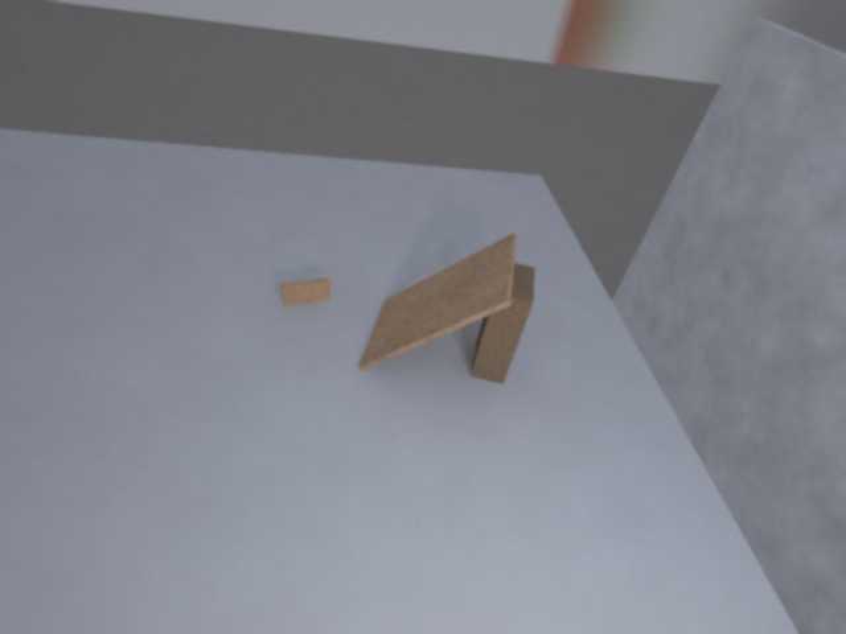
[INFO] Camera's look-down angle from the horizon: 41 deg
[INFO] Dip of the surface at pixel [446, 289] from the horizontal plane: 46 deg
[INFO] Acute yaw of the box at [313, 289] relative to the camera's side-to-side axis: 22 deg
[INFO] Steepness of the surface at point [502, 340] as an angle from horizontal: 90 deg
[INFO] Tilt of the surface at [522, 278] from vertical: 90 deg
